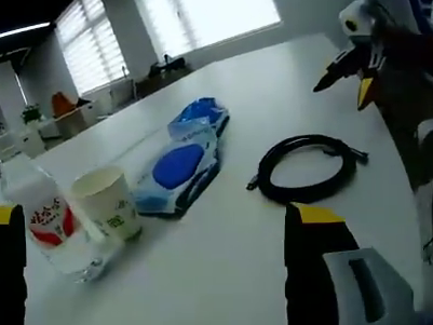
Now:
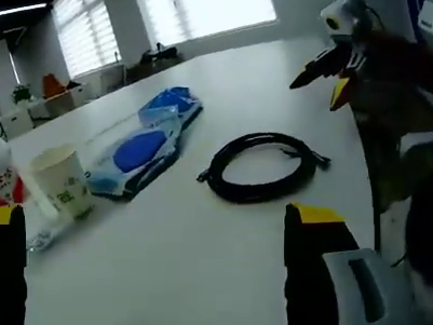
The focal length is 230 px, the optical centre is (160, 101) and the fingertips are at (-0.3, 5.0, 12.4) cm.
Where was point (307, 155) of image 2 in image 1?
[346, 152]
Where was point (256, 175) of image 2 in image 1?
[303, 177]
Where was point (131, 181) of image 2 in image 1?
[180, 198]
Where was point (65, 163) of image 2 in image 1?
[113, 186]
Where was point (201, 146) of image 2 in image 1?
[240, 155]
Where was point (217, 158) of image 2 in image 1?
[263, 164]
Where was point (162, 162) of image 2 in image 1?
[206, 175]
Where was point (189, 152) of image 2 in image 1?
[229, 163]
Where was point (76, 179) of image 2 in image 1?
[126, 202]
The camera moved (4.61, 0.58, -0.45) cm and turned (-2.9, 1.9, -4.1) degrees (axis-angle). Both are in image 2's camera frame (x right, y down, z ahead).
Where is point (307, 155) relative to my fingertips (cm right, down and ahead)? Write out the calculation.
Match in image 1: (346, 152)
Lens distortion: too large to triangulate
Estimated depth ~ 22.0 cm
Right of the camera ~ 16.9 cm
Down from the camera ~ 6.2 cm
Offset = (right, down, depth) - fingertips = (16.9, 6.2, 22.0) - (-0.3, 5.0, 12.4) = (17.2, 1.2, 9.6) cm
Between the fingers? no
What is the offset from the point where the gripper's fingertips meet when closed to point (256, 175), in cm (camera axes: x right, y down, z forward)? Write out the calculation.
Match in image 1: (303, 177)
Lens distortion: too large to triangulate
Estimated depth ~ 24.5 cm
Right of the camera ~ 11.3 cm
Down from the camera ~ 8.7 cm
Offset = (right, down, depth) - fingertips = (11.3, 8.7, 24.5) - (-0.3, 5.0, 12.4) = (11.6, 3.7, 12.1) cm
Between the fingers? no
